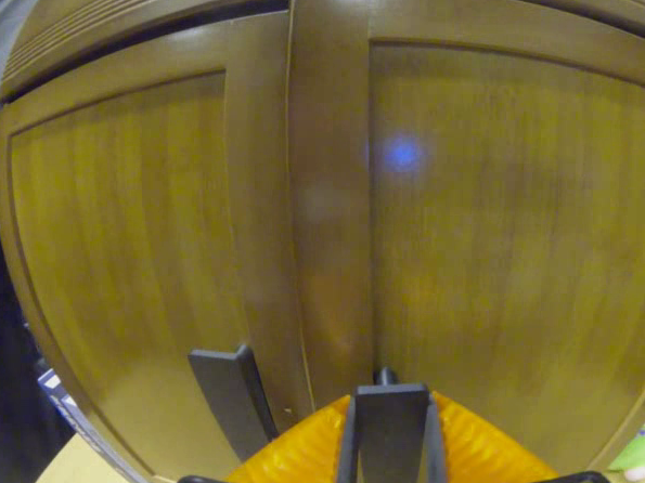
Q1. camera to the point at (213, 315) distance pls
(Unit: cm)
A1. About 17.6 cm from the camera.

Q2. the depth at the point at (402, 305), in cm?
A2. Approximately 15.1 cm.

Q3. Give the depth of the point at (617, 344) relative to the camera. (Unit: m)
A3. 0.141 m, roughly.

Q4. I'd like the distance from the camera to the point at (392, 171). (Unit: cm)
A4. That's 13.2 cm.

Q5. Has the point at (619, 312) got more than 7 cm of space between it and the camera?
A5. Yes.

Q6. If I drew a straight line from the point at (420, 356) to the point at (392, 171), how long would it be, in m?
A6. 0.103 m

